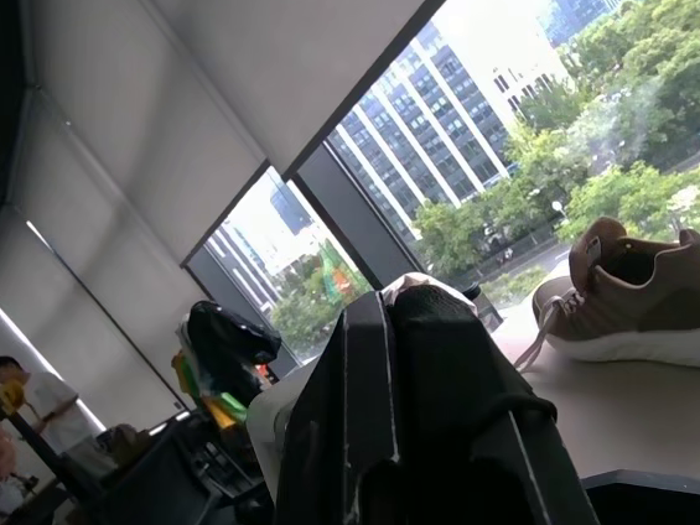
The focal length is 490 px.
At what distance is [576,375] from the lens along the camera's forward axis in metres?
0.51

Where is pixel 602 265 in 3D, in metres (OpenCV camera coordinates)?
(0.238, 0.003, 0.463)

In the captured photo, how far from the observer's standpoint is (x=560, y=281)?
568 millimetres

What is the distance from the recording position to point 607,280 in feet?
1.46

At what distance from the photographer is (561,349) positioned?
1.742ft

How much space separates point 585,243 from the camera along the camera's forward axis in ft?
1.57

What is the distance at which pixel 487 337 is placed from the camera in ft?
0.23

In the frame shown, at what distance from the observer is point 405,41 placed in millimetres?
951

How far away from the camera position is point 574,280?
1.563 feet

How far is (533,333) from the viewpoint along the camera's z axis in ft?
2.07
